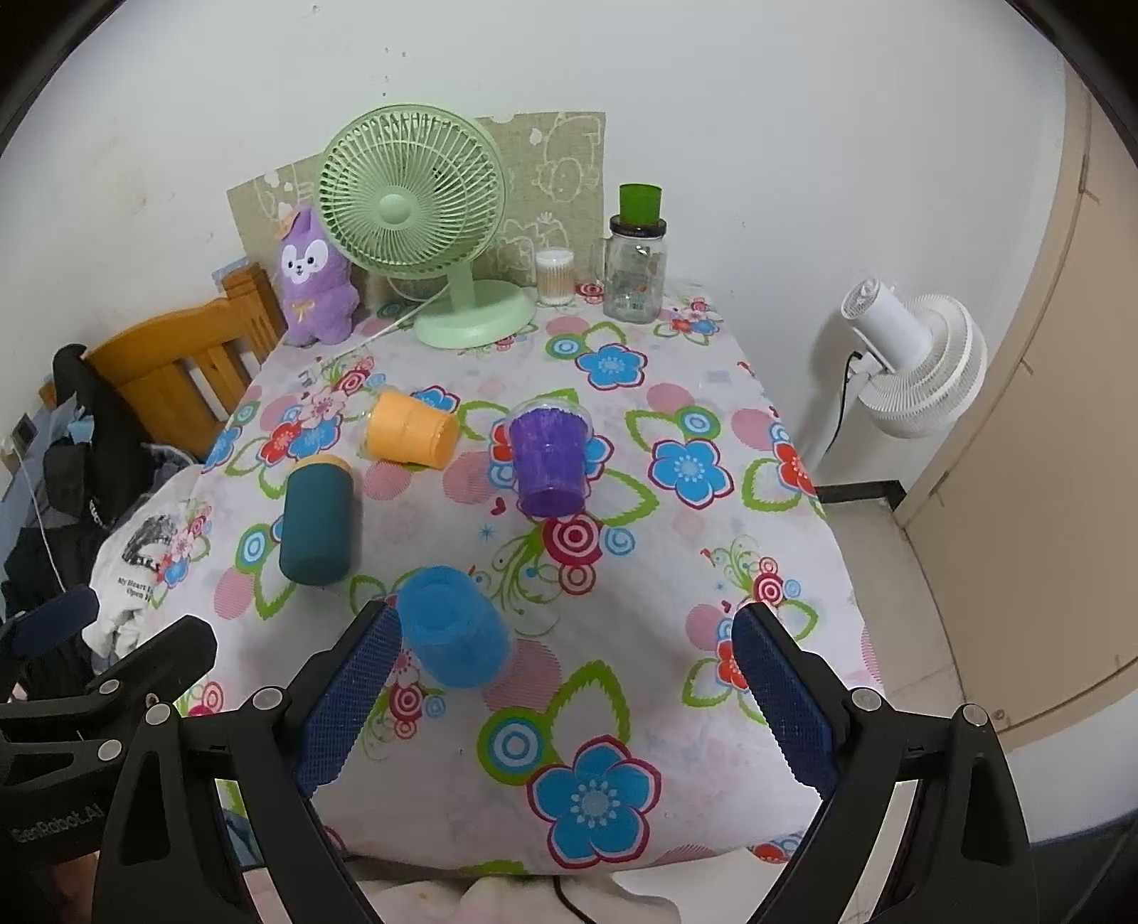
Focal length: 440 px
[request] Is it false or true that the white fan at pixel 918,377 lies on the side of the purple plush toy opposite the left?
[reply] true
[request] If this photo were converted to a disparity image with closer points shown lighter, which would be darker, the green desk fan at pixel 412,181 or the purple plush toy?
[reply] the purple plush toy
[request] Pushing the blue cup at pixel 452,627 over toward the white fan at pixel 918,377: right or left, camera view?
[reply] right
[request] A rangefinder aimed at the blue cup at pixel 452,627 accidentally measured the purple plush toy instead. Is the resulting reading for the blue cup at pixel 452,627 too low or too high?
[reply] too high
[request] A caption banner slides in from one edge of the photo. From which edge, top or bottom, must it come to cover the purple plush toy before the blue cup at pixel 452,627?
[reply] top
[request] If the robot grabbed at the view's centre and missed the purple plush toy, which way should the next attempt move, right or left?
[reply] left
